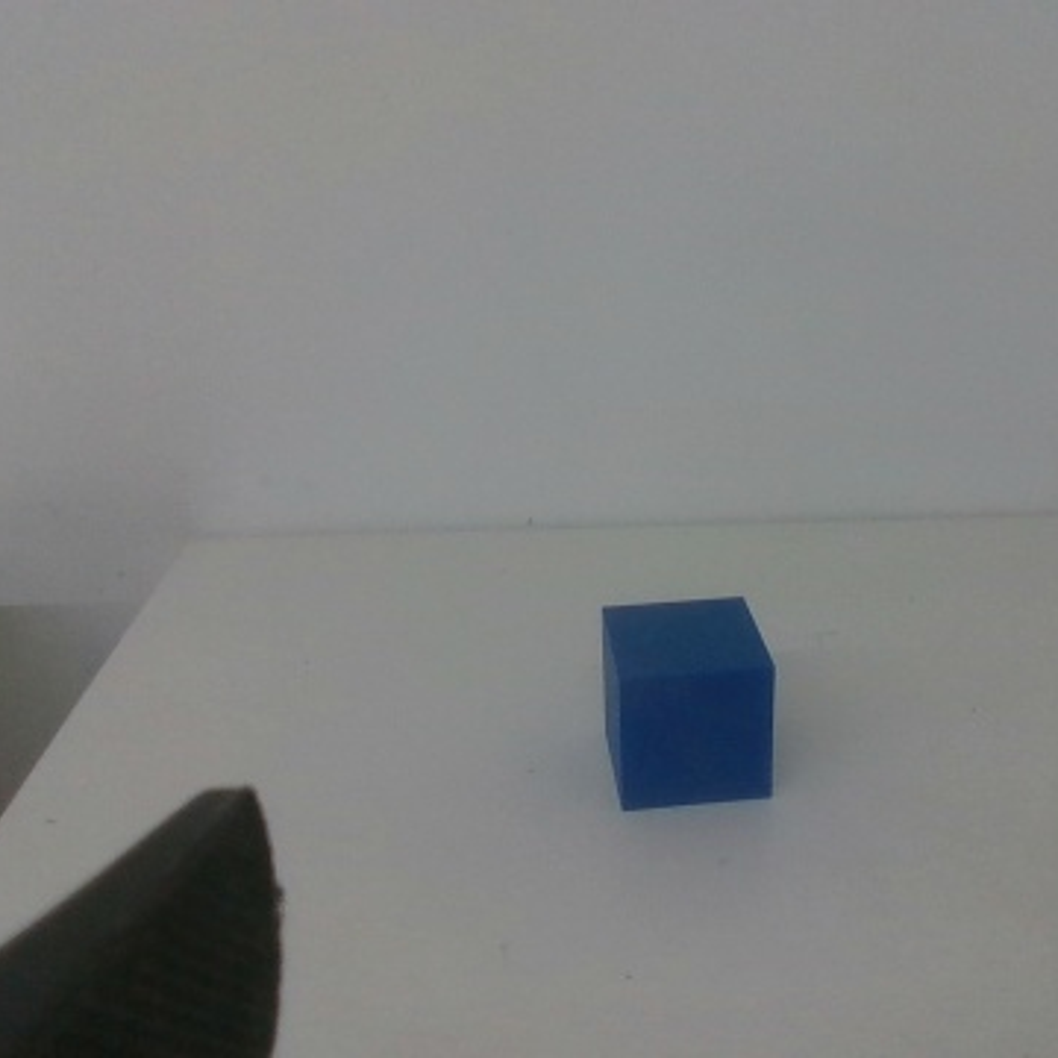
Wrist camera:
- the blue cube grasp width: 5.5 cm
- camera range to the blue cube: 44.0 cm
